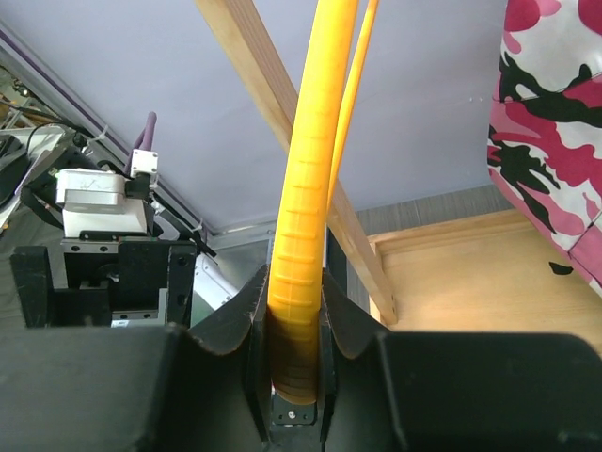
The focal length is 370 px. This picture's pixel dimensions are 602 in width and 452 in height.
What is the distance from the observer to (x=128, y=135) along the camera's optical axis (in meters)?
0.657

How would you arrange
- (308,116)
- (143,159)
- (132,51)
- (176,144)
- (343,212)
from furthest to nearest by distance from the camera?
(176,144), (132,51), (343,212), (143,159), (308,116)

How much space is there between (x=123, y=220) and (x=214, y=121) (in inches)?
14.52

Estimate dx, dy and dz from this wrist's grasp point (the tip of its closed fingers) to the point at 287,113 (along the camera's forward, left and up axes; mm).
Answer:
(117, 8, 99)

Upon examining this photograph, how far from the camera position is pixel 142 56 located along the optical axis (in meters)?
0.533

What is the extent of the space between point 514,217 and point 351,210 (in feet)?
0.997

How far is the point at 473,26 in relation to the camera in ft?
1.490

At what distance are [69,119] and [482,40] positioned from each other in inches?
24.82

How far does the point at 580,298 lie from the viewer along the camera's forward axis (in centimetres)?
49.0

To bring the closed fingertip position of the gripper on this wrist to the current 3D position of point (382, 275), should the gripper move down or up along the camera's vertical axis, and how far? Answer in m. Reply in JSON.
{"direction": "down", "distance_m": 0.052}

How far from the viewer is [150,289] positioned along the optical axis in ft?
1.040

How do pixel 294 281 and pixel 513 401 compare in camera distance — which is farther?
pixel 294 281

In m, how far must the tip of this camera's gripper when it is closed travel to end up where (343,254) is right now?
0.554

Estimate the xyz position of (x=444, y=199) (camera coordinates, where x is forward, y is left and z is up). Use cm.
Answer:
(67.3, -26.0, 4.8)

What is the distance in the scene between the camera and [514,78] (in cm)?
33.6

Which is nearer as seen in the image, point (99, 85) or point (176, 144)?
point (99, 85)

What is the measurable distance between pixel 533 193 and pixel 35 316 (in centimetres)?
48.1

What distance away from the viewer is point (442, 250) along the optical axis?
1.994 feet

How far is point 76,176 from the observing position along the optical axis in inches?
10.07

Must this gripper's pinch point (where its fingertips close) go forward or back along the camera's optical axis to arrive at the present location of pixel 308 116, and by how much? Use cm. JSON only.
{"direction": "back", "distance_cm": 6.2}

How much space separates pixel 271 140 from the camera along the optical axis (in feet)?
2.100

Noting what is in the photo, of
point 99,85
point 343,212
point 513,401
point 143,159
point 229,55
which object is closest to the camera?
point 513,401

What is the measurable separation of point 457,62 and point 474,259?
29.2cm

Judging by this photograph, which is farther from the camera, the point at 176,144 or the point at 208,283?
the point at 176,144

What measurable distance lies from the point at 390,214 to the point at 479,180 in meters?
0.167

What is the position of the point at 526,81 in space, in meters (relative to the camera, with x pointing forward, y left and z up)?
(0.330, -0.203, 0.130)

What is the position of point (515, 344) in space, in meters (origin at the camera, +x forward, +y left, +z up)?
(0.033, -0.019, -0.011)
